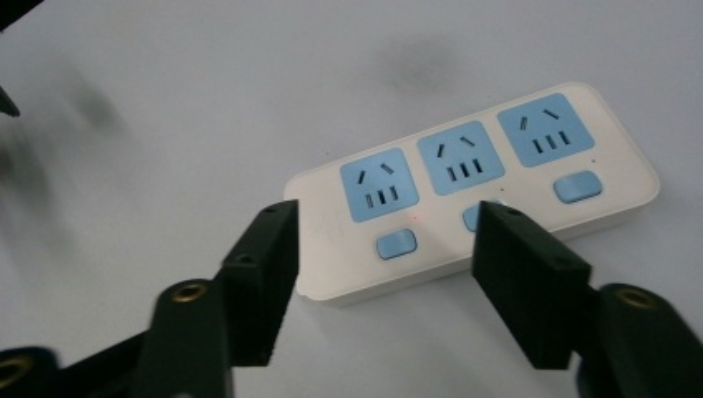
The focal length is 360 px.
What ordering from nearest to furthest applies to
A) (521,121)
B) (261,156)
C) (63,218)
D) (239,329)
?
(239,329) < (521,121) < (261,156) < (63,218)

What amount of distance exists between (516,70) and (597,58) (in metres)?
0.045

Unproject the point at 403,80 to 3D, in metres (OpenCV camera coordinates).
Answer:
(0.035, -0.079, 0.239)

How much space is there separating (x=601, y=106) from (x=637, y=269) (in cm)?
7.8

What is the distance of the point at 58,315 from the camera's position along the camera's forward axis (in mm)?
235

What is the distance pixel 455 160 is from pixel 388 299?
0.257ft

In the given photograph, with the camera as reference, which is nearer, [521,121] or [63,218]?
[521,121]

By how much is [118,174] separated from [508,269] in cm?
28.5

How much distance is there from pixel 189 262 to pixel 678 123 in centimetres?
28.5

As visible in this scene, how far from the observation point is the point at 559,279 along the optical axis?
0.069 meters

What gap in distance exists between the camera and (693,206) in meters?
0.168

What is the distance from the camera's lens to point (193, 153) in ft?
0.857

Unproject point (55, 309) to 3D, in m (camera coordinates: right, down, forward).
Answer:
(-0.196, 0.074, 0.238)

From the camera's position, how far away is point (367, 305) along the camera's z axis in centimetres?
18.8

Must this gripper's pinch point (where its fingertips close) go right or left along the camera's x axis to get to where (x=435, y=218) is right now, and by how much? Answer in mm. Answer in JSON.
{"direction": "right", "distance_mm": 30}

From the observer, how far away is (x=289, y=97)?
25.9cm

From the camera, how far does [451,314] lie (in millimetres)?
176

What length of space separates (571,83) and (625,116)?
0.141 ft

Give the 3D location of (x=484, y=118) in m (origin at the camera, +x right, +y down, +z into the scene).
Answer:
(0.068, -0.041, 0.182)

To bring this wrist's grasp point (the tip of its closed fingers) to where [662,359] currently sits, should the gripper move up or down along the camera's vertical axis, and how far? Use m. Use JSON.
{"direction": "down", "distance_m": 0.017}

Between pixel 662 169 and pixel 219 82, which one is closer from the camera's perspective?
pixel 662 169

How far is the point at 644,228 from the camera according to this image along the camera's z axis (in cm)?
17.0

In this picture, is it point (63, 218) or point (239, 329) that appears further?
point (63, 218)

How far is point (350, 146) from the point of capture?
9.02 inches

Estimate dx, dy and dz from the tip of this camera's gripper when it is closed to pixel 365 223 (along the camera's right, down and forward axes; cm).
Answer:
(-0.2, 0.5, 6.3)

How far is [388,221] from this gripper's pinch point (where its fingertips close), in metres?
0.062

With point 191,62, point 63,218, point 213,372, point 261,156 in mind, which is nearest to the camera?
point 213,372
